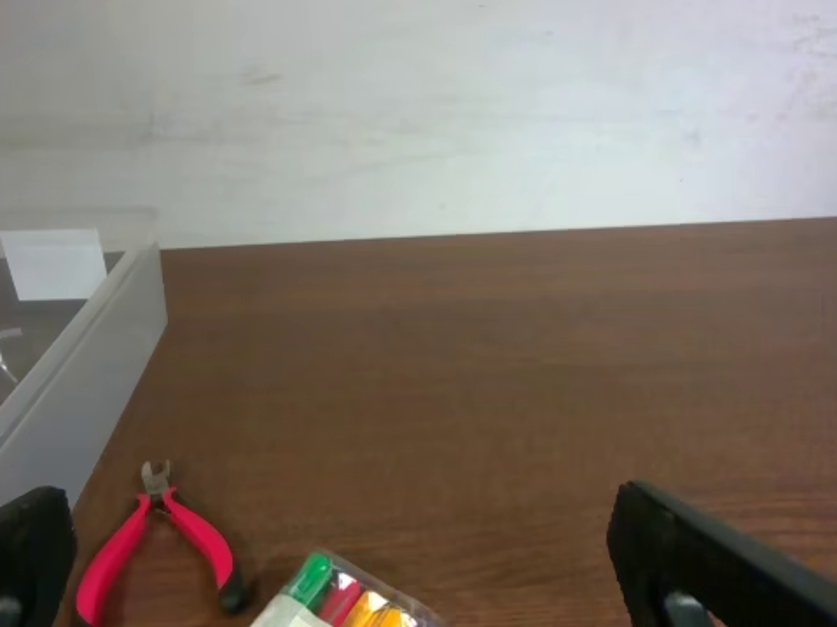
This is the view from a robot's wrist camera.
<question>How far forward of the tool tip is the red-handled pliers, along the tool axis (inches)? Just the number.</question>
<answer>6.4</answer>
<question>Is the gripper to the left of the red-handled pliers in the image? Yes or no?</question>
<answer>No</answer>
